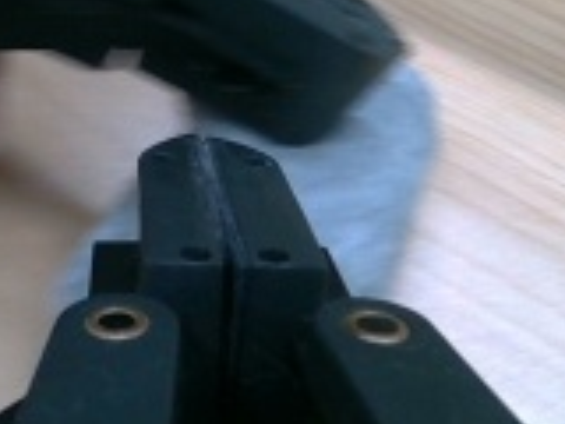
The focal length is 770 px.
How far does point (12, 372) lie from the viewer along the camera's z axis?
136mm

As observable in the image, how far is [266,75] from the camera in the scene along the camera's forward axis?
121 mm

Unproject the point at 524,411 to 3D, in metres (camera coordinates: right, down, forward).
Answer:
(0.039, 0.033, 0.140)

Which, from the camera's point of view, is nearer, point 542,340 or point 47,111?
point 542,340

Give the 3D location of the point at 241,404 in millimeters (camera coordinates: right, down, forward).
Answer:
(-4, 20, 81)

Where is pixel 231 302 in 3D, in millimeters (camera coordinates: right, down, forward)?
(-5, 9, 79)

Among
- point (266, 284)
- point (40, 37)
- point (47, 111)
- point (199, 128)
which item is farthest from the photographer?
point (47, 111)

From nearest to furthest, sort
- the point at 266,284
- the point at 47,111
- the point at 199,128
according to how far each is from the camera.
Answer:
the point at 266,284
the point at 199,128
the point at 47,111

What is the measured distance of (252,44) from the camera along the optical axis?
0.12 meters

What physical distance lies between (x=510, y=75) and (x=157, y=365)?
14.0 cm

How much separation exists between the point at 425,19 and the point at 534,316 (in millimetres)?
78

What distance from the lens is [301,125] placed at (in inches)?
4.69

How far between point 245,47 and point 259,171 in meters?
0.03

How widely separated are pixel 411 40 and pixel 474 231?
0.05 metres

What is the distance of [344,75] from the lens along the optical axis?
11.9 centimetres

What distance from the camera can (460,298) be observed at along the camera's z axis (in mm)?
151

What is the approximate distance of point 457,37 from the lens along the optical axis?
0.19 metres

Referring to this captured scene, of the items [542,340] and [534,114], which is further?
[534,114]

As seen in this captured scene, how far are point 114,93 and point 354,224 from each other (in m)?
0.08

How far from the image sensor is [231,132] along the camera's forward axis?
0.12 meters

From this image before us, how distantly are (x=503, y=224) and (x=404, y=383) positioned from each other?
3.93 inches

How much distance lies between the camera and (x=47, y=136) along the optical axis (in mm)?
166

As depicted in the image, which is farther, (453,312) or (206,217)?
(453,312)
